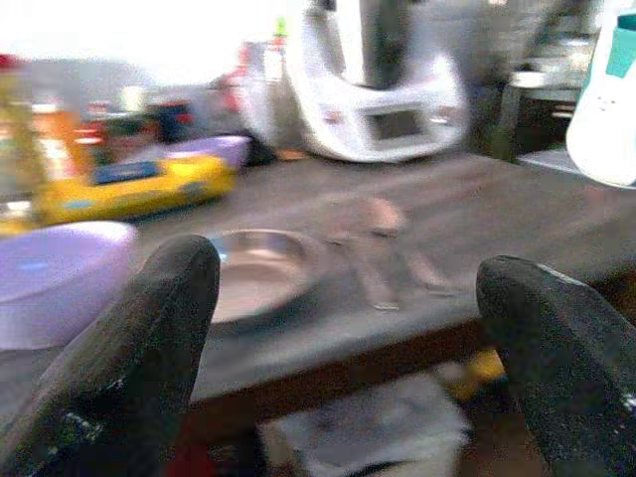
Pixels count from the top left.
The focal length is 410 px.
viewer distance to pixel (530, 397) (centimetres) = 8
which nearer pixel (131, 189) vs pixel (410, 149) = pixel (131, 189)
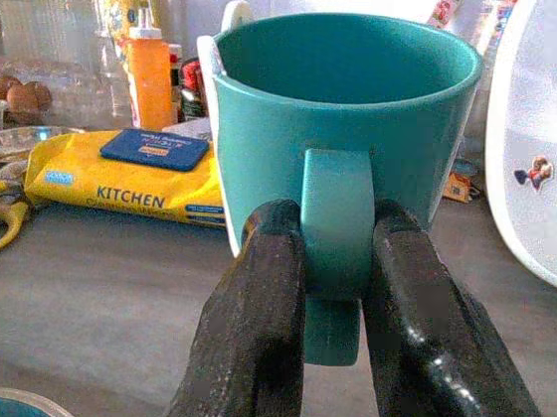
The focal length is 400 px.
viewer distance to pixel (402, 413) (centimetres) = 6
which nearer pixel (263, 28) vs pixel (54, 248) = pixel (263, 28)
